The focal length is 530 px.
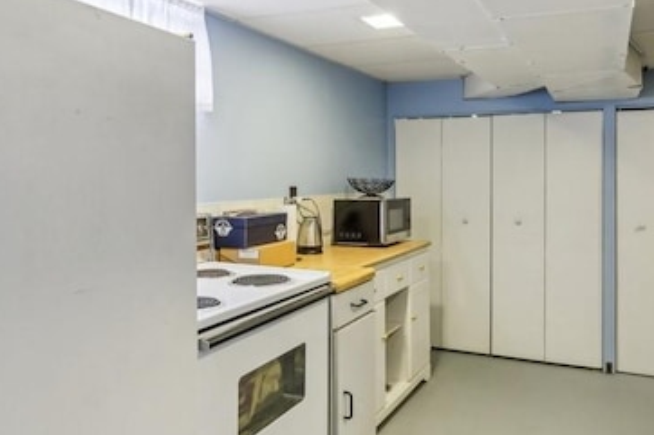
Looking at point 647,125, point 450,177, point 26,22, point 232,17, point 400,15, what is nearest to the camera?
point 26,22

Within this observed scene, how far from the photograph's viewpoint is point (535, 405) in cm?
334

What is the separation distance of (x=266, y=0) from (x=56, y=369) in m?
1.93

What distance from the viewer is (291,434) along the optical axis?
1965 mm

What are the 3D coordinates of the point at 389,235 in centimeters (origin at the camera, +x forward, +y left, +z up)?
(351, -42, -11)

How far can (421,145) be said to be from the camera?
4326mm

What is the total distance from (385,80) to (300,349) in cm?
304

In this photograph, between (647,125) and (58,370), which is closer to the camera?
(58,370)

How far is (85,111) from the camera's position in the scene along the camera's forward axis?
1118mm

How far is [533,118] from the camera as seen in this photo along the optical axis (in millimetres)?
3902

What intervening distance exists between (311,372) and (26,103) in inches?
56.2

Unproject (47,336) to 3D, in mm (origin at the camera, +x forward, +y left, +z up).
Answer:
(1074, 523, -220)

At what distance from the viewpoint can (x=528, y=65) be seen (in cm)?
284

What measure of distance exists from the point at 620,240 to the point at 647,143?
0.73 metres

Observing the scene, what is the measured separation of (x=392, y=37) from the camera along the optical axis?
10.00 feet

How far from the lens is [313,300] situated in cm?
207

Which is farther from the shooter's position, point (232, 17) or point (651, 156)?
point (651, 156)

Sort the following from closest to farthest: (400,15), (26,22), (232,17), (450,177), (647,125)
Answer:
(26,22) → (400,15) → (232,17) → (647,125) → (450,177)

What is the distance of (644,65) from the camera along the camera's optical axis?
11.6ft

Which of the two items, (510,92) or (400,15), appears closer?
(400,15)

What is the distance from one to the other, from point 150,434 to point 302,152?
244 cm

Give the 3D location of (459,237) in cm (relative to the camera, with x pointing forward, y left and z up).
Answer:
(423, -108, -15)

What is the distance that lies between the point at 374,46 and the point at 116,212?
2452mm
